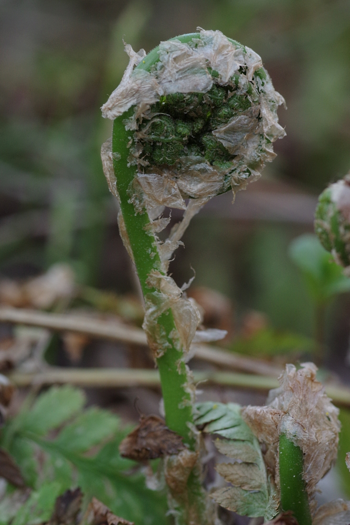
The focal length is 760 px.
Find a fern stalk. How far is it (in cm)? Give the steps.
Pixel: (143, 270)
Edges: (114, 120), (191, 446)
Size in the image = √((191 − 114)² + (446 − 120)²) = 335 px
Physical size ≈ 5.2 cm
Depth = focal length × physical size ÷ size in the image = 760 × 5.2 ÷ 335 = 11.8 cm
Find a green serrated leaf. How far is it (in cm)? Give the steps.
Pixel: (242, 465)
Edges: (218, 403), (257, 515)
Size in the image = √((257 − 218)² + (515 − 403)²) = 119 px
Physical size ≈ 1.9 cm
Depth = focal length × physical size ÷ size in the image = 760 × 1.9 ÷ 119 = 12.1 cm
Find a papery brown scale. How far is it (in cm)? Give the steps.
Pixel: (151, 440)
Edges: (119, 446), (180, 435)
Size in the image = √((180 − 119)² + (446 − 435)²) = 62 px
Physical size ≈ 1.0 cm
Depth = focal length × physical size ÷ size in the image = 760 × 1.0 ÷ 62 = 12.3 cm
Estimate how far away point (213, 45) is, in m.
0.112
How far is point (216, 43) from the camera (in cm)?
11.1
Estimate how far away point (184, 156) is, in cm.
11.5
